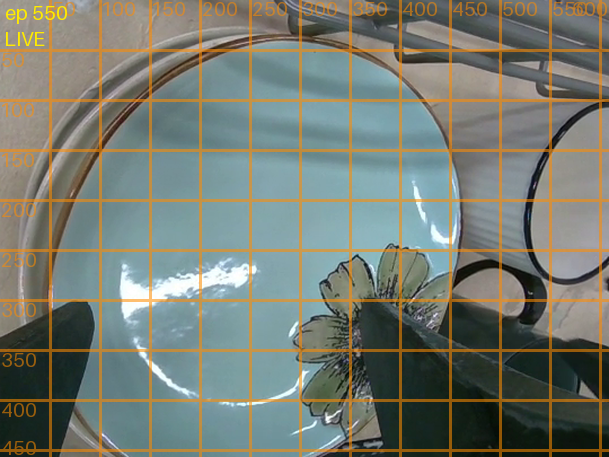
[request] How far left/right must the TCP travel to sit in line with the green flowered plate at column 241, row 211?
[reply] right: 0.3 cm
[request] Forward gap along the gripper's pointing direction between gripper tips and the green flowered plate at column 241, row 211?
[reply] 6.3 cm
